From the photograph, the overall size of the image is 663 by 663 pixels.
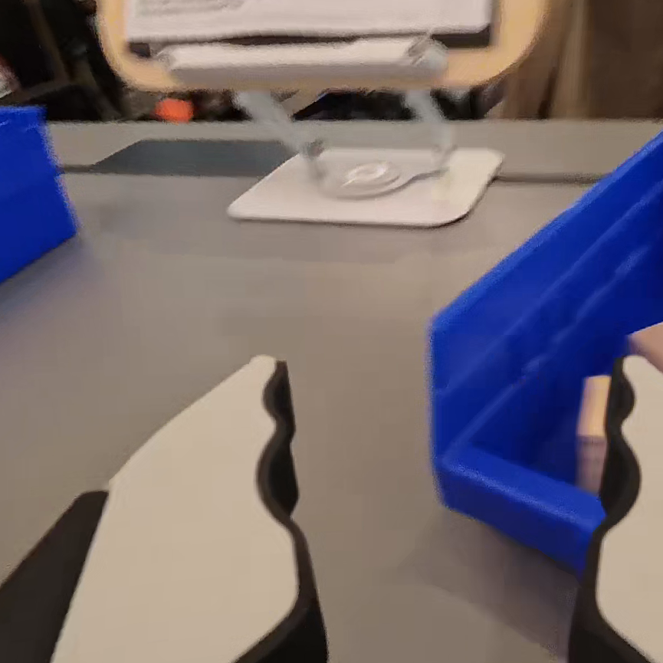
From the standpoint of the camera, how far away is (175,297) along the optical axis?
1.612 ft

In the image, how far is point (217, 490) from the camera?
0.09 meters

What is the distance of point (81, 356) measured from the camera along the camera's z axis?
44.6cm

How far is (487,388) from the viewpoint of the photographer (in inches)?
9.30

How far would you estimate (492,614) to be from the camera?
0.714 feet

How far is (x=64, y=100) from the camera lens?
151.6 cm
